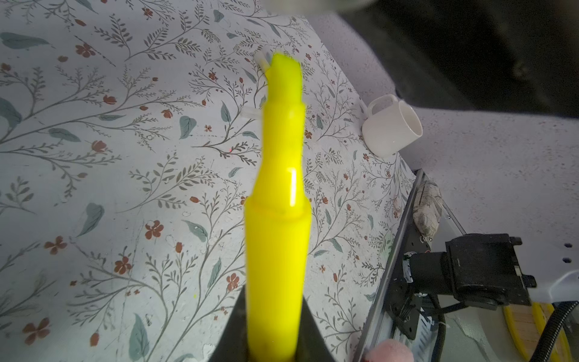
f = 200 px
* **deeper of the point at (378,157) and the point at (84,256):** The point at (378,157)
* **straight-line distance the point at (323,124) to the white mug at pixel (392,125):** 0.15 meters
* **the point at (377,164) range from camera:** 0.45 meters
